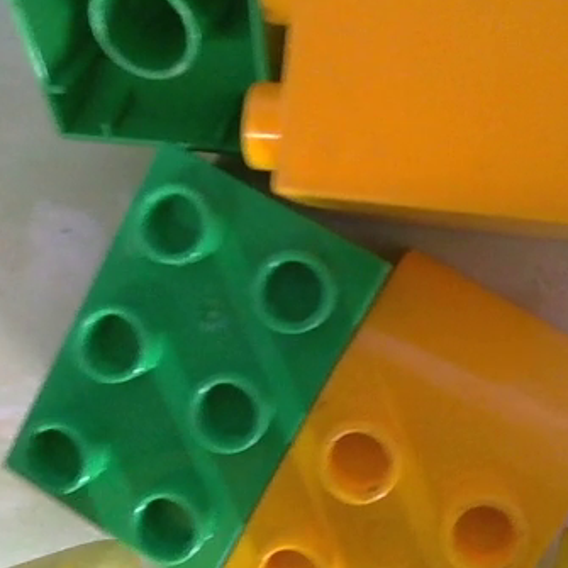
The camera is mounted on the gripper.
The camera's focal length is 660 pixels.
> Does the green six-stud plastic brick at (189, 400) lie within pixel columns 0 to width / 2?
yes
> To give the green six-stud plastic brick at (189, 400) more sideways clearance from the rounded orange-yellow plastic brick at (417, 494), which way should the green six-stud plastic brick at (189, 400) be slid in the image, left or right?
left
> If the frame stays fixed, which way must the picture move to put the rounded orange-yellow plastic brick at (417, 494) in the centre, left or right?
left
